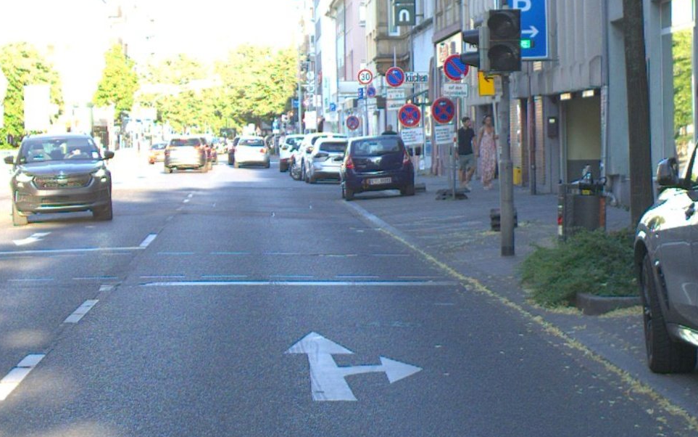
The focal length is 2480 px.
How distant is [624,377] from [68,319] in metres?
5.97

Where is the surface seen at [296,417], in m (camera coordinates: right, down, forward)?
(-0.28, 1.04, 13.20)

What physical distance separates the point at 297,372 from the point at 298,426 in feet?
9.53

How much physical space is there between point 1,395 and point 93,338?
4.00 meters

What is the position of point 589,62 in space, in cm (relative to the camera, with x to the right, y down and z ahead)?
(475, -305, 4920)

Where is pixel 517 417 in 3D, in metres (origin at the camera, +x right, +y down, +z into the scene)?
(0.89, 1.05, 13.25)

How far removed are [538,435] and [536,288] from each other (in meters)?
11.2

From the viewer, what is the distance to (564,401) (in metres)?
14.1

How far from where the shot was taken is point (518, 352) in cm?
1715

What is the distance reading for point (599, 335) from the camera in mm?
18065

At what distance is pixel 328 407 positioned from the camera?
44.6ft

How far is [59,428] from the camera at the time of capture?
12.7 metres

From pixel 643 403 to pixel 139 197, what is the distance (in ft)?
107

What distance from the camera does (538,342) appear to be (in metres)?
17.9

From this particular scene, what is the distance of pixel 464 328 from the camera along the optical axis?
19.2 metres

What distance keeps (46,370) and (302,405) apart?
2437 millimetres

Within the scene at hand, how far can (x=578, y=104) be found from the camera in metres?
54.5

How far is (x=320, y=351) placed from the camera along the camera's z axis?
56.0 ft
